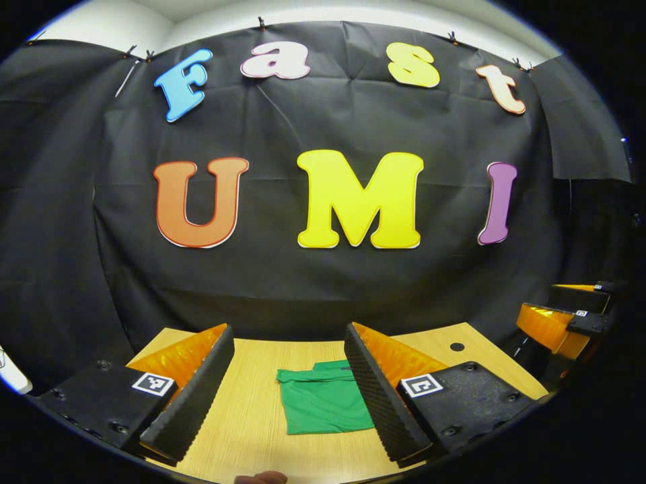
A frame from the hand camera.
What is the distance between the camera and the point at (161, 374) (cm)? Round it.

6 cm

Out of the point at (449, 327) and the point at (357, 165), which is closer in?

the point at (357, 165)

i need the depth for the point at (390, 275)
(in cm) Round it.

55 cm

